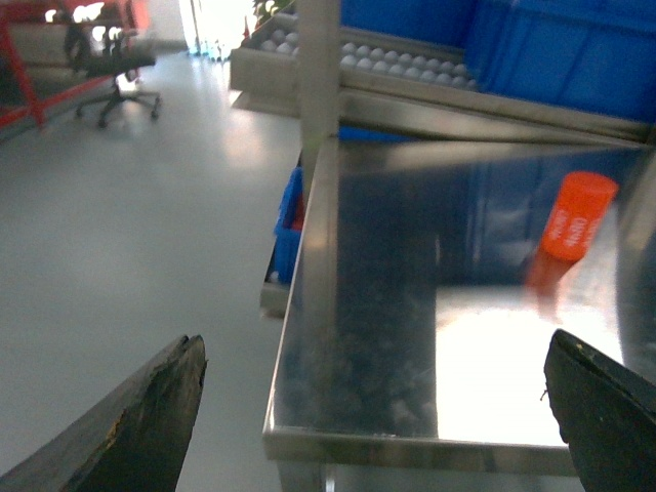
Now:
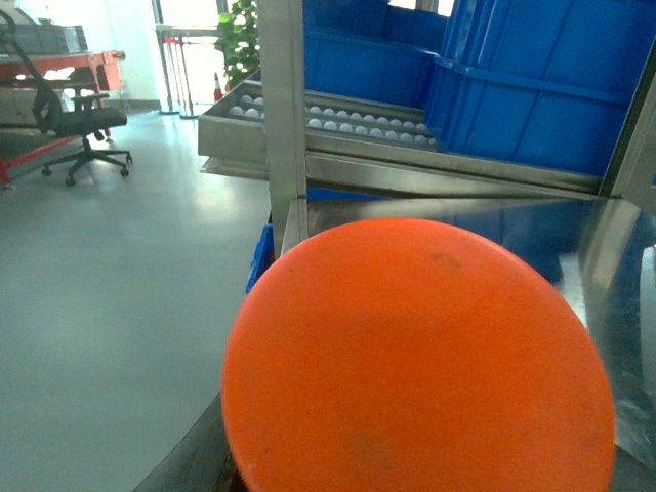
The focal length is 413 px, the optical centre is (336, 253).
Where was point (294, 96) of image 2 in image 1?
[329, 31]
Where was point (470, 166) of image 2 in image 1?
[511, 109]
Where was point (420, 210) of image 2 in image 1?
[454, 154]
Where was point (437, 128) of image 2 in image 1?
[477, 69]
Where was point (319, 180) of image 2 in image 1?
[351, 119]
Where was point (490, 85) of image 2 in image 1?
[540, 18]
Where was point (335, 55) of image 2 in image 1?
out of view
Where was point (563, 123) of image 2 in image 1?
[617, 63]
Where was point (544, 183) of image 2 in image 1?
[589, 130]
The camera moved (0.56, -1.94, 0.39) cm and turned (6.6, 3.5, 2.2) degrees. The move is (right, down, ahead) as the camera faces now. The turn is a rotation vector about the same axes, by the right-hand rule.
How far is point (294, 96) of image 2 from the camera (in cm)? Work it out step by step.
Same point in image 1: (329, 31)
Lens distortion: small
With the camera's turn undone = (329, 31) rotated by (-6.6, -3.5, -2.2) degrees = (297, 89)
Shift in y = 89 - 96 = -7 px, too small to triangulate
Depth ~ 65.3 cm
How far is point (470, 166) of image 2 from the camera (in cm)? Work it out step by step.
Same point in image 1: (511, 109)
Lens distortion: small
With the camera's turn undone = (511, 109) rotated by (-6.6, -3.5, -2.2) degrees = (472, 157)
Shift in y = 157 - 166 = -9 px, too small to triangulate
Depth ~ 77.2 cm
